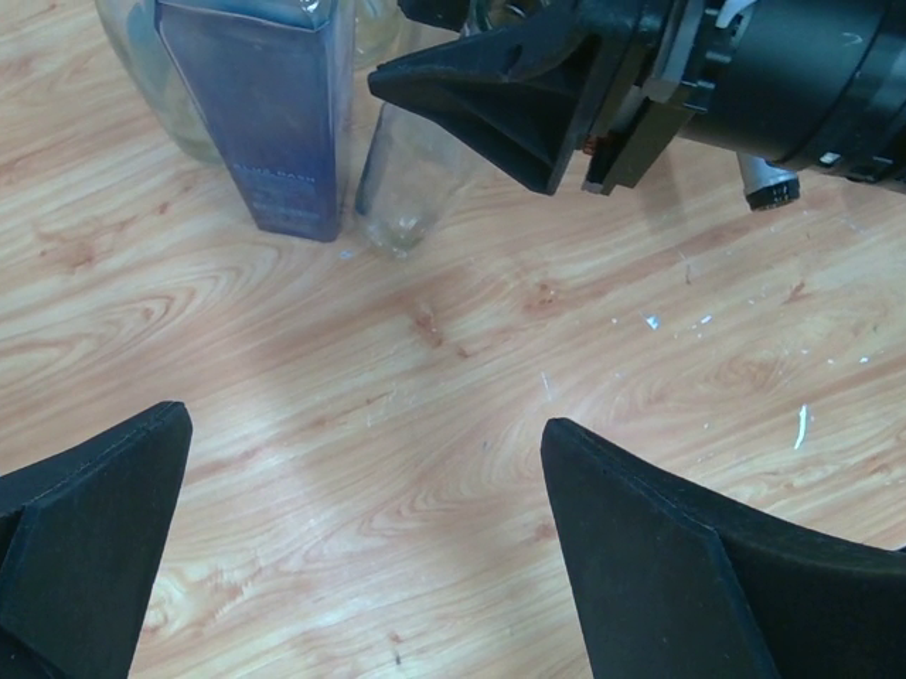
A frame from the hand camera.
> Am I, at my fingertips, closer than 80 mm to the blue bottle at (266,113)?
Nope
